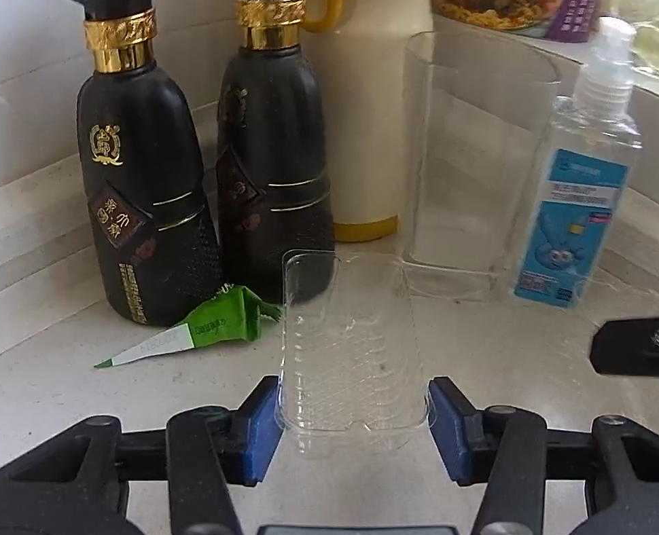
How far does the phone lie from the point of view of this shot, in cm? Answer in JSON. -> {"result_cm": null}
Along the viewing direction, how far away is the point at (331,40), in cm? Answer in JSON. -> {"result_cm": 18.8}
Find the spray bottle and give the pixel. Answer in JSON. -> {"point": [580, 191]}
